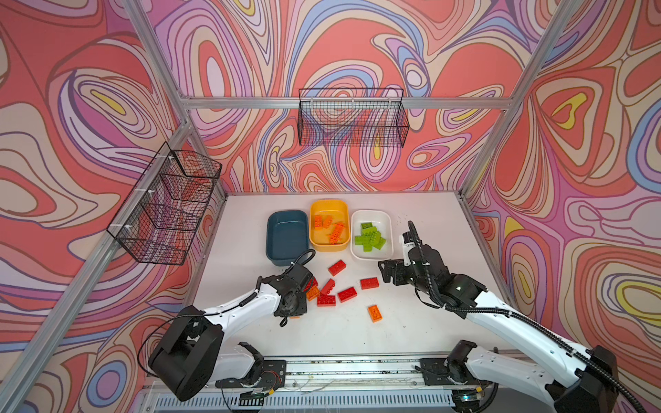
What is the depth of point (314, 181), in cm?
124.0
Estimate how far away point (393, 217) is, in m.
1.153
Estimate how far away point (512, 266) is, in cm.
95.4
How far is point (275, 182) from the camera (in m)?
1.237
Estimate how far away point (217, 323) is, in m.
0.451
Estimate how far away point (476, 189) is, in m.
1.200
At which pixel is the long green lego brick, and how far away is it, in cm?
(359, 240), 104.3 cm
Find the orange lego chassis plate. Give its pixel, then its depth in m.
(336, 233), 1.061 m
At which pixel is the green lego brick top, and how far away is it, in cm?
(369, 233), 105.8 cm
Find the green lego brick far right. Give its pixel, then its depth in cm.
(379, 245), 102.4 cm
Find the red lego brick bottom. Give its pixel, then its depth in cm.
(324, 300), 87.9 cm
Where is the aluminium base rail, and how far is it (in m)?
(394, 381), 0.736 m
